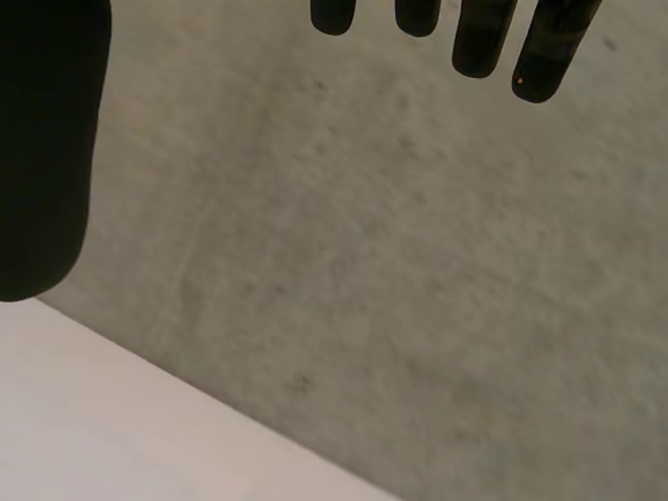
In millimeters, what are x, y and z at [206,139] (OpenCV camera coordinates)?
(-168, -147, 683)

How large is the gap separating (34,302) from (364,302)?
45.7 centimetres

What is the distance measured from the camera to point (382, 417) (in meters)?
0.672

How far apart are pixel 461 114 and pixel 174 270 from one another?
41.8cm

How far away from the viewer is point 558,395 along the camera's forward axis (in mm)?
638

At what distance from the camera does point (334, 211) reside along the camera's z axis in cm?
66.3

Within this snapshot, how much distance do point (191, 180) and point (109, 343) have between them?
25.0 centimetres

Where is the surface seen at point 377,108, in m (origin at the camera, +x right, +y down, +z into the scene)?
(0.053, -0.175, 0.645)

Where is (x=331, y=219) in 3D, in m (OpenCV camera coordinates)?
(-0.004, -0.039, 0.664)

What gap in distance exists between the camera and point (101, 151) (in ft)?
2.326

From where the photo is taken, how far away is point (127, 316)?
719 mm

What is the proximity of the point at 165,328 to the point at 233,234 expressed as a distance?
0.522 ft

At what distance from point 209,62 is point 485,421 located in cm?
56.8

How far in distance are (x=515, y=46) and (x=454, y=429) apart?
1.514 ft

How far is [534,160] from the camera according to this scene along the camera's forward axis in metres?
0.622

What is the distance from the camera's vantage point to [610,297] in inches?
24.46

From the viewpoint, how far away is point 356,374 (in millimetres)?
673

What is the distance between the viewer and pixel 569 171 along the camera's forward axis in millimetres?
617
